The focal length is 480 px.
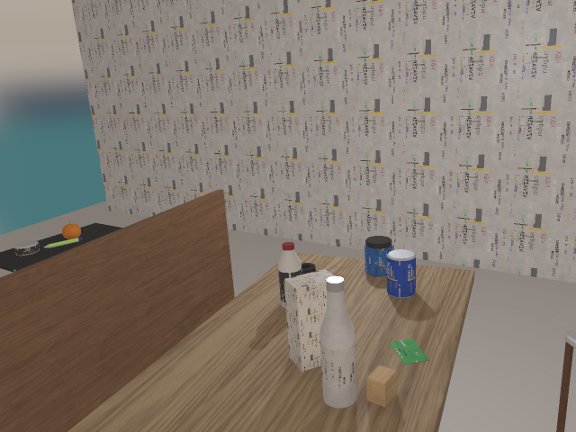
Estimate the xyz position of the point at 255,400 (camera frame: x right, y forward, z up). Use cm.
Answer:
(-5.9, 88.7, -33.6)

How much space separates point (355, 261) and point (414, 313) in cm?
37.5

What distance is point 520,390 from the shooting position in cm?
214.4

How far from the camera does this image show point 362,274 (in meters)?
1.403

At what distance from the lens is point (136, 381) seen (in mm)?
975

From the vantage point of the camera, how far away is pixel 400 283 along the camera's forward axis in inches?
47.94

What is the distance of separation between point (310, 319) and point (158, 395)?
31.6 centimetres

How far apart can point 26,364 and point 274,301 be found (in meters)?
0.571

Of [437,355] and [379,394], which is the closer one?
[379,394]

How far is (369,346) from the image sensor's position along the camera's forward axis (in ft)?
3.377

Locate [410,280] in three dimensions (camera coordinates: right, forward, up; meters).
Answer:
(0.314, 1.218, -0.165)

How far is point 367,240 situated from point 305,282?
484 millimetres

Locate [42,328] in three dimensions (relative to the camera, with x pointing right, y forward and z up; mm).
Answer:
(-533, 1084, -245)

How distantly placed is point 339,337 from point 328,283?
0.312ft

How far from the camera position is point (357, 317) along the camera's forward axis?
1.155 meters

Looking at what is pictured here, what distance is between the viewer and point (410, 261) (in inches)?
47.41

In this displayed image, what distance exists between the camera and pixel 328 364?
32.58 inches

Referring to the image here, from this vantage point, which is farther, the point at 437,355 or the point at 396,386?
the point at 437,355

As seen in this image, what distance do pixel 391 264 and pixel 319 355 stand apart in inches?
14.16

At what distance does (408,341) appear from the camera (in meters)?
1.032
